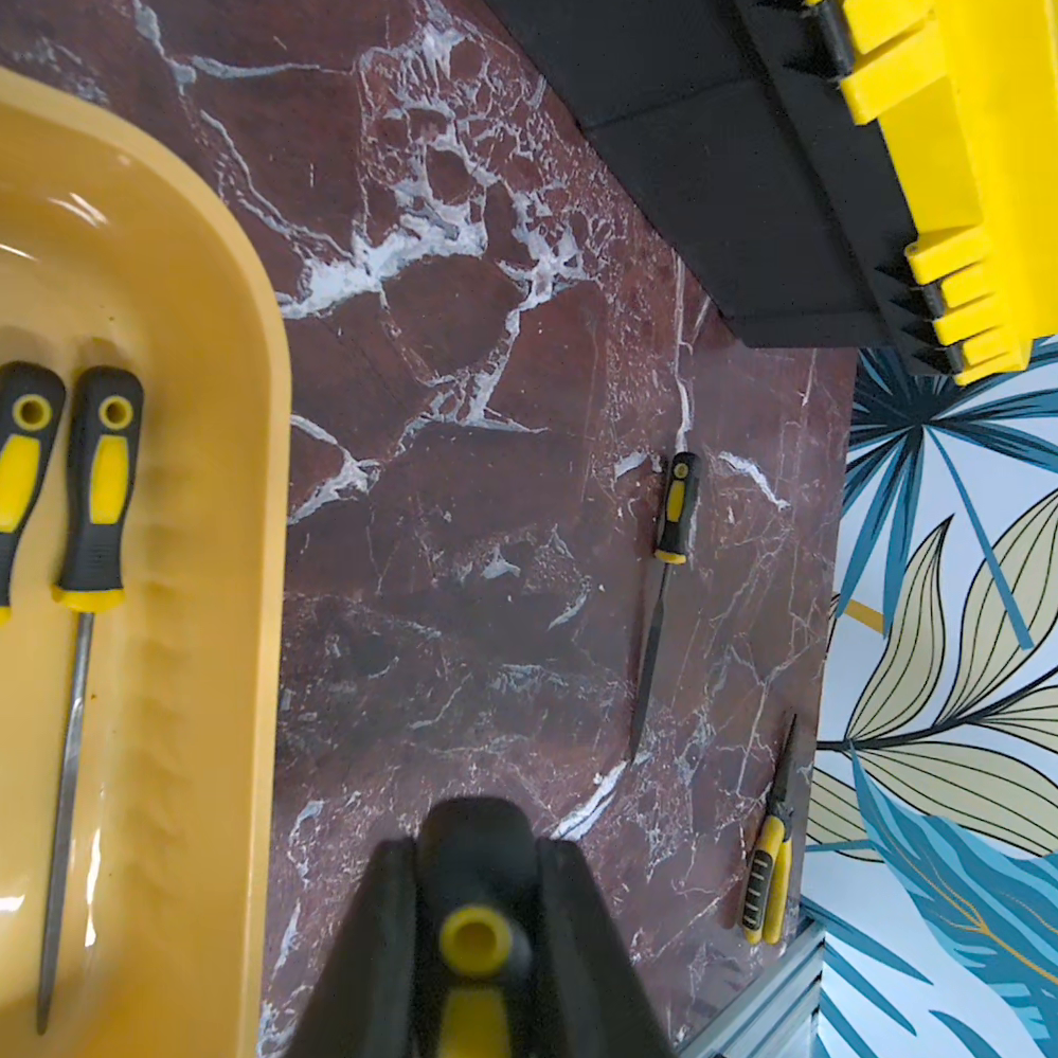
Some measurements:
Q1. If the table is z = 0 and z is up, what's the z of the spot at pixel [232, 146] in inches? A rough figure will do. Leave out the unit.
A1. 0

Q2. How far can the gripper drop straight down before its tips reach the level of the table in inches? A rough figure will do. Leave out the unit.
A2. 6

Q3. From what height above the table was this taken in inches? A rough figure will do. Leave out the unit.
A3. 9

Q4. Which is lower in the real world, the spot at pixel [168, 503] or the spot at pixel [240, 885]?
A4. spot at pixel [168, 503]

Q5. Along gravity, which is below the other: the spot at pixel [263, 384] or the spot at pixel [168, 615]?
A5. spot at pixel [168, 615]

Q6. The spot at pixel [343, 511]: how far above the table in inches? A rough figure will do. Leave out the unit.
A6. 0

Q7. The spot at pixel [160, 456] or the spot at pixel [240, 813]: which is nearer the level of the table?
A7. spot at pixel [160, 456]

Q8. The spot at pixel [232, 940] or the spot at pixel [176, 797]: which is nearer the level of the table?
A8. spot at pixel [176, 797]

